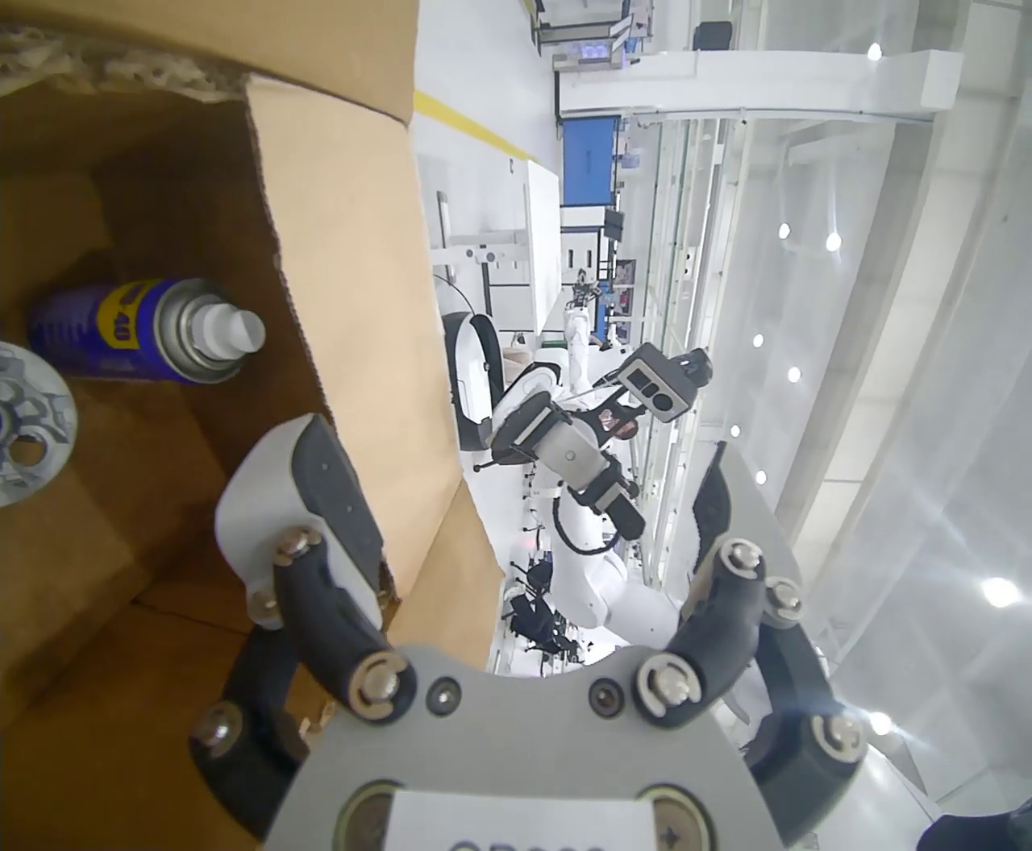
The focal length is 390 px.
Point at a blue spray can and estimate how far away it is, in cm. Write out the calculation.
Pixel: (163, 329)
Endpoints: (146, 280), (146, 379)
Size in pixels = 379 − 280 = 99 px
True size ≈ 3.9 cm
Depth = focal length × true size ÷ size in pixels = 390 × 3.9 ÷ 99 = 15.4 cm
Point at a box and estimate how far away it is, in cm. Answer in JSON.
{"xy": [295, 125], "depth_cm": 11.7}
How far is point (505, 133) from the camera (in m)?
3.309
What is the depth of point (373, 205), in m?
0.167
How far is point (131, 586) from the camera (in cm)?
20.6
